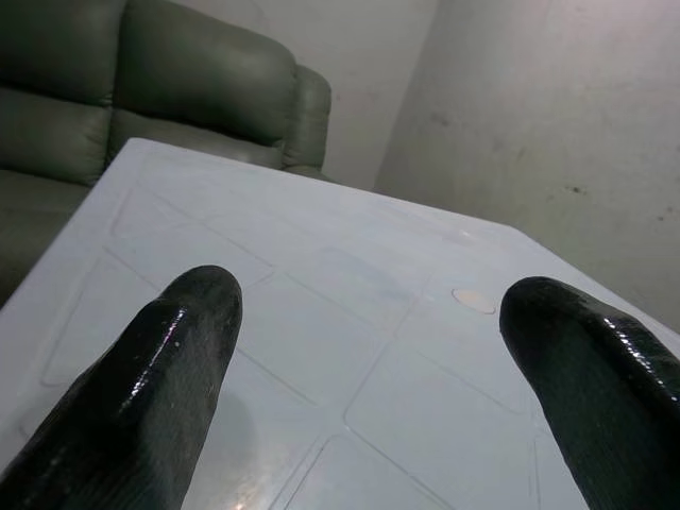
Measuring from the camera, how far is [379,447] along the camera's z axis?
22.5 centimetres

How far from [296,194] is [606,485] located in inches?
23.76

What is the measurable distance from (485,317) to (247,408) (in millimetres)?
289

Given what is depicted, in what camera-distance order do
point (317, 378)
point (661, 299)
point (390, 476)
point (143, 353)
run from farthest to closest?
point (661, 299), point (317, 378), point (390, 476), point (143, 353)

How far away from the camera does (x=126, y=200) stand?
0.425 m

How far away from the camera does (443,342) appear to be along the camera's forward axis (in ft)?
1.170

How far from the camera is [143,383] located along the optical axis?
61 mm

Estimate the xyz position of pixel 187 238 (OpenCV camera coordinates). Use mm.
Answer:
(-139, -10, 387)

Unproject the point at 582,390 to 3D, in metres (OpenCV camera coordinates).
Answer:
(0.042, 0.025, 0.075)

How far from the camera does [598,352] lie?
72 mm

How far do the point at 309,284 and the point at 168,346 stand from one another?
1.029 ft

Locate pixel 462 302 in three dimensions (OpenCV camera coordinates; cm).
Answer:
(12.6, 5.5, 45.5)

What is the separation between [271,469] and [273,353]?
8.7cm

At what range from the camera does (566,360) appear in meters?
0.080

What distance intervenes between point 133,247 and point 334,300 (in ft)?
0.546

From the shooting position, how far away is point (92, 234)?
340 millimetres

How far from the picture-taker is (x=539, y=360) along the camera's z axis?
3.49 inches

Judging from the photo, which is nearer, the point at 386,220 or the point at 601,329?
the point at 601,329

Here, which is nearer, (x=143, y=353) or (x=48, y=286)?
(x=143, y=353)

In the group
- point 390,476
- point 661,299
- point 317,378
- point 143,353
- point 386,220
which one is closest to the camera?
point 143,353

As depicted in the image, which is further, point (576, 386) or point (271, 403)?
point (271, 403)

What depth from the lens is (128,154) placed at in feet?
1.871

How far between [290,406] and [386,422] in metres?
0.056
